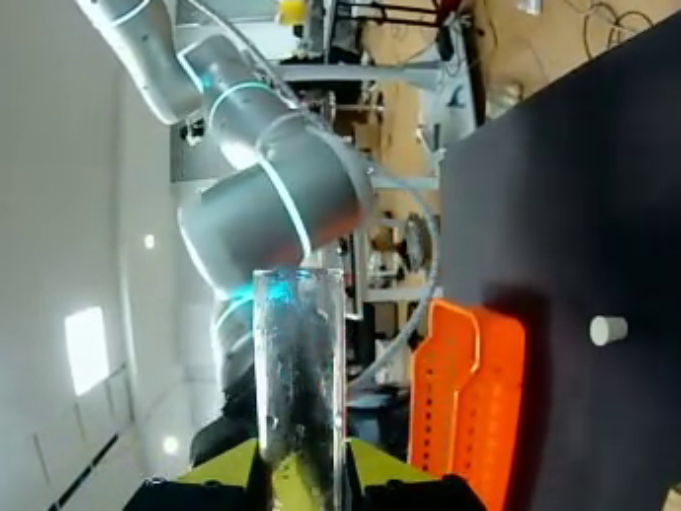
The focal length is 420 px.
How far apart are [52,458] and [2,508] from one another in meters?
0.63

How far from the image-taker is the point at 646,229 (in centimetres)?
24.3

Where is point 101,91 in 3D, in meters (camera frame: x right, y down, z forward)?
(-2.126, -1.550, 3.170)

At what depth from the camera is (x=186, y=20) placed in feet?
17.05

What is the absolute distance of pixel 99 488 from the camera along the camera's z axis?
2518mm

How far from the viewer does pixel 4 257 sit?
1.84 metres

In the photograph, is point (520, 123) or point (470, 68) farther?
point (470, 68)

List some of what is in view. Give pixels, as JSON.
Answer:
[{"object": "test tube", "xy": [299, 365]}]

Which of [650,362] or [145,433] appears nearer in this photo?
[650,362]

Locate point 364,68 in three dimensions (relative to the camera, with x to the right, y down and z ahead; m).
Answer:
(0.154, -1.089, 2.265)

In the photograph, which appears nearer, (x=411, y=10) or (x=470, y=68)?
(x=470, y=68)

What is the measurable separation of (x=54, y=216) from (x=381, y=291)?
2296mm

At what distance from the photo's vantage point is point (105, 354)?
3032mm

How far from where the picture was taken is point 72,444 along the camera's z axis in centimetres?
228.8

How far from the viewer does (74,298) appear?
104.81 inches

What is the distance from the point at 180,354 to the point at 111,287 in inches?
77.04

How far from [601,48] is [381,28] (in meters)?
3.23

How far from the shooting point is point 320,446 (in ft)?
0.34
